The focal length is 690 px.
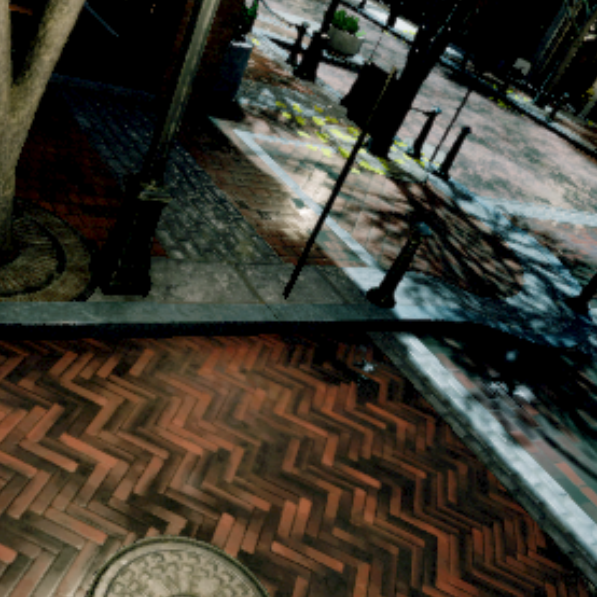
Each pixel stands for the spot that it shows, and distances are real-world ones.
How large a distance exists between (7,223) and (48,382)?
54.1 inches

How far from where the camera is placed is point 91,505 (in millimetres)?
3602

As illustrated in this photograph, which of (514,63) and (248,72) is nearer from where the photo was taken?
(248,72)

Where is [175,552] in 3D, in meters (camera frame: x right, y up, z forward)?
(-0.67, -1.38, 3.57)

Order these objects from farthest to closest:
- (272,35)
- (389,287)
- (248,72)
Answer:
(272,35) > (248,72) > (389,287)

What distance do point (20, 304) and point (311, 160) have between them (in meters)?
6.02

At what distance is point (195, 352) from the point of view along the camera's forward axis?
5.18m

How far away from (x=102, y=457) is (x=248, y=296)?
235cm

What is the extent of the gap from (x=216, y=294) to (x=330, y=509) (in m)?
2.14

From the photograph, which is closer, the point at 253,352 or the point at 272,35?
the point at 253,352

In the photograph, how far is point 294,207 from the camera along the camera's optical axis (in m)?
8.12

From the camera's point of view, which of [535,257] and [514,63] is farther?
[514,63]

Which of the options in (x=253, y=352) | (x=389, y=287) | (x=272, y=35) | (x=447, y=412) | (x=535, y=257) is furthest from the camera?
(x=272, y=35)

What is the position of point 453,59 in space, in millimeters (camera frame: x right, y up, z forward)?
(5384, 8489, 26341)

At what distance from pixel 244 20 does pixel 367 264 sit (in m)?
4.47

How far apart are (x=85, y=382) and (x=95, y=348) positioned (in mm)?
397

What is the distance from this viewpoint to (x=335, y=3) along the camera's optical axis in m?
13.2

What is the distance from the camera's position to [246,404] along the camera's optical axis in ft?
16.1

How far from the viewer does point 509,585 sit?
4513 mm

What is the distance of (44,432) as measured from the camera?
388 centimetres

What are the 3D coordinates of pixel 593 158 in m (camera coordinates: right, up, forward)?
(8.04, 3.79, 20.58)

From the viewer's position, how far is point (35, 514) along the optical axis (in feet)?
11.2

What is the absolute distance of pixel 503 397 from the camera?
21.7ft
